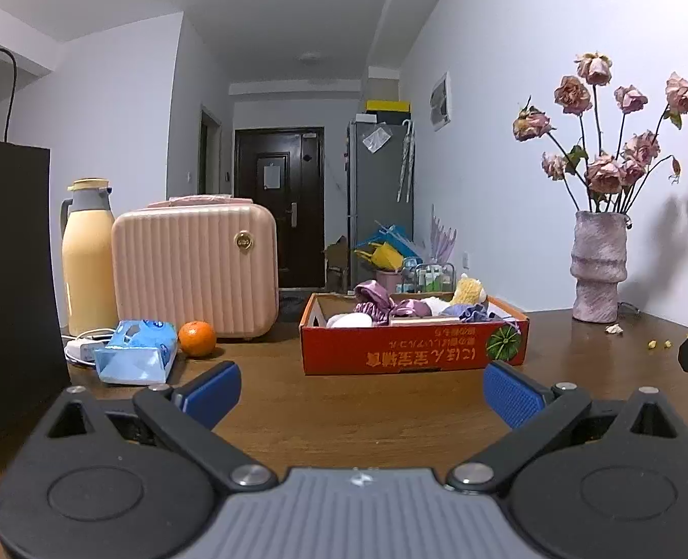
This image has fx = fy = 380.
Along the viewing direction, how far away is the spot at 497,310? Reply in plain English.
That's 62 cm.

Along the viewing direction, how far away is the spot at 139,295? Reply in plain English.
That's 61 cm.

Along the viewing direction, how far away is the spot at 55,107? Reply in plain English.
That's 235 cm.

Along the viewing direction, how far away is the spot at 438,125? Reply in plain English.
That's 239 cm.

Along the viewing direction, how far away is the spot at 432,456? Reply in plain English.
That's 32 cm.

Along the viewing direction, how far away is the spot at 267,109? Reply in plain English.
That's 455 cm.

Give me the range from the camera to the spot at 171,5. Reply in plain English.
Roughly 220 cm.

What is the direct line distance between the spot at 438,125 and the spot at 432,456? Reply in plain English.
Approximately 246 cm.

